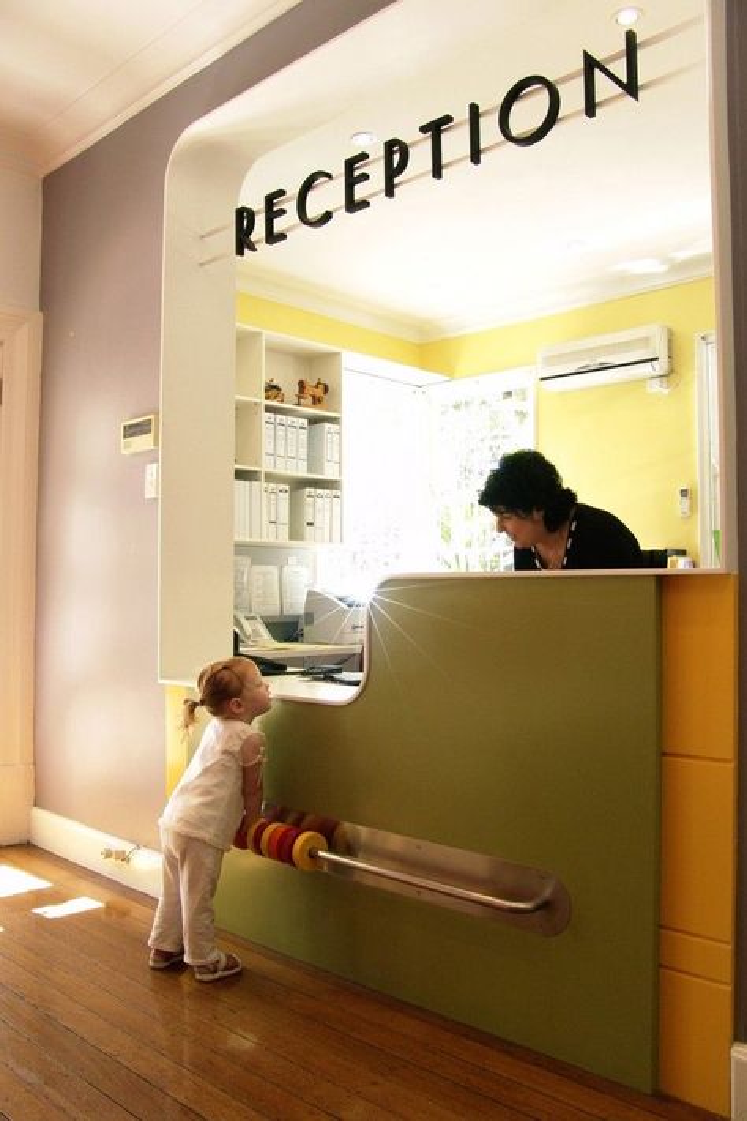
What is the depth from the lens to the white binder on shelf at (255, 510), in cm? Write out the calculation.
Edge pixels: (256, 481), (255, 541)
Actual size across the view ≈ 30.4 cm
Size in pixels = √((256 - 255)² + (541 - 481)²) = 60 px
Focal length ≈ 950 px
Depth = focal length × actual size / size in pixels = 950 × 30.4 / 60 = 481.3 cm
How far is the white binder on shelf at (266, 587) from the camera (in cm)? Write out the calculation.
Edge pixels: (263, 565), (264, 616)
Actual size across the view ≈ 27.0 cm
Size in pixels = √((264 - 263)² + (616 - 565)²) = 51 px
Depth = focal length × actual size / size in pixels = 950 × 27.0 / 51 = 502.9 cm
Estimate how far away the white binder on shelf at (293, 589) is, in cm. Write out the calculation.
Edge pixels: (296, 563), (296, 616)
Actual size across the view ≈ 28.5 cm
Size in pixels = 616 - 563 = 53 px
Depth = focal length × actual size / size in pixels = 950 × 28.5 / 53 = 510.8 cm
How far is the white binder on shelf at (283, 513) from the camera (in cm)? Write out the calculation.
Edge pixels: (283, 484), (283, 541)
Actual size across the view ≈ 30.1 cm
Size in pixels = 541 - 484 = 57 px
Depth = focal length × actual size / size in pixels = 950 × 30.1 / 57 = 501.7 cm
